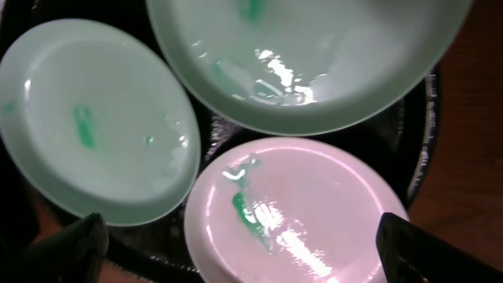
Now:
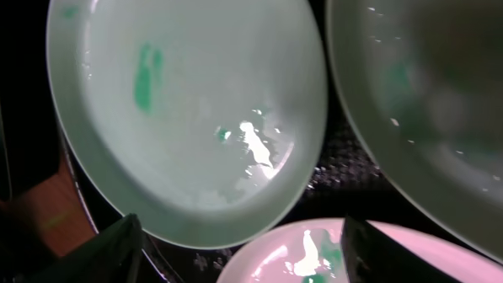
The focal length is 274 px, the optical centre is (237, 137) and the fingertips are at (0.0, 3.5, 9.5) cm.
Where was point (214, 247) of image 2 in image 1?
[171, 209]
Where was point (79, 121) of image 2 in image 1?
[47, 178]
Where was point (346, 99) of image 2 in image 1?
[198, 93]
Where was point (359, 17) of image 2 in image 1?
[186, 51]
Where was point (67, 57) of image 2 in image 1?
[21, 138]
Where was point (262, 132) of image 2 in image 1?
[169, 128]
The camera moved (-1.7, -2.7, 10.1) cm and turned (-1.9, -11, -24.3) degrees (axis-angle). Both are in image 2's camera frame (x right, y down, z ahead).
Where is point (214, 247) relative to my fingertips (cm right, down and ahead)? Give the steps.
Same point in image 1: (171, 209)
Lens distortion: small
Corrected for the turn = (171, 209) rotated by (1.9, 11, 24.3) degrees = (203, 176)
Parallax in y = 176 - 247 = -71 px
Pixels from centre = 176 - 137 = 39 px
Depth = (focal length * move down - pixels from centre * move ahead) / parallax = (274 * (-2.7) - 39 * 10.1) / (-71) = (-739.8 - 393.9) / (-71) = -1133.7 / (-71) = 16.0 cm
Right of the camera = (x - centre x) * depth / focal length = (214 - 237) * 16.0 / 274 = -1.3 cm
Down from the camera = (y - centre y) * depth / focal length = (247 - 137) * 16.0 / 274 = 6.4 cm
From the fingertips = (right, down, depth) - fingertips = (-1.3, 6.4, 16.0) - (0.0, 3.5, 9.5) = (-1.3, 2.9, 6.5) cm
Between the fingers? no
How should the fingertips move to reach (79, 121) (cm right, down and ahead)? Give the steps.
Same point in image 1: (47, 178)
Lens distortion: small
Corrected for the turn = (47, 178) rotated by (1.9, 11, 24.3) degrees = (117, 102)
Parallax in x = 117 - 79 = 38 px
Pixels from centre = 117 - 237 = -120 px
Depth = (focal length * move right - pixels from centre * move ahead) / parallax = (274 * (-1.7) - (-120) * 10.1) / 38 = (-465.8 - (-1212)) / 38 = 746.2 / 38 = 19.6 cm
Right of the camera = (x - centre x) * depth / focal length = (79 - 237) * 19.6 / 274 = -11.3 cm
Down from the camera = (y - centre y) * depth / focal length = (121 - 137) * 19.6 / 274 = -1.1 cm
From the fingertips = (right, down, depth) - fingertips = (-11.3, -1.1, 19.6) - (0.0, 3.5, 9.5) = (-11.3, -4.6, 10.1) cm
Between the fingers? no
